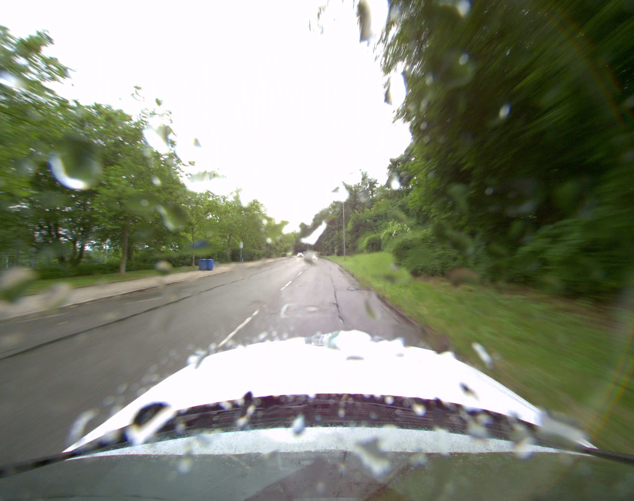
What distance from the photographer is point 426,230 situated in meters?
11.9

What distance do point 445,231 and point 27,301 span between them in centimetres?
1606

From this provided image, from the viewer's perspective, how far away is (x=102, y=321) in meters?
5.69

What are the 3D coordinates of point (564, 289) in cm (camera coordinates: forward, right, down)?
(448, 459, 76)

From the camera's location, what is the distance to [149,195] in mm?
14571

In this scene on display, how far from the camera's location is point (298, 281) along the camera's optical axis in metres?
12.2

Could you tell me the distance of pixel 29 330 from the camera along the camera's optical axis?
5.42 meters

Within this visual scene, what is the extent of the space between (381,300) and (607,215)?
505 cm

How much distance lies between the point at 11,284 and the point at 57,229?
4548 mm

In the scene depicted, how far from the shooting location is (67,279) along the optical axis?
45.5 feet

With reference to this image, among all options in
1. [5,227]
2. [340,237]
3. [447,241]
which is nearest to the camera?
[447,241]

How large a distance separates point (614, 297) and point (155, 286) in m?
16.3

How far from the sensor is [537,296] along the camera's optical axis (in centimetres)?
482

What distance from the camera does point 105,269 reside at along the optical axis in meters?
17.8

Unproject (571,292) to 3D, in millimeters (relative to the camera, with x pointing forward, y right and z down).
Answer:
(4734, 4998, 859)

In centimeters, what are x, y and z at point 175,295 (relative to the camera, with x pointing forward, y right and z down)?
(927, -572, 180)

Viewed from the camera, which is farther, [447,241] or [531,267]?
[447,241]

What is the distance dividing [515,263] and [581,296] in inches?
57.5

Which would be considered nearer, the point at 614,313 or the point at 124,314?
the point at 614,313

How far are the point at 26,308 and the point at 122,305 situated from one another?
2.81 meters

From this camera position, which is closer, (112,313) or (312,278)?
(112,313)

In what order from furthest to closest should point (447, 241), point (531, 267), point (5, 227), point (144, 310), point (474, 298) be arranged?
point (5, 227) > point (447, 241) > point (144, 310) > point (531, 267) > point (474, 298)

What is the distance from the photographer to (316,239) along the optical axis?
6992 centimetres
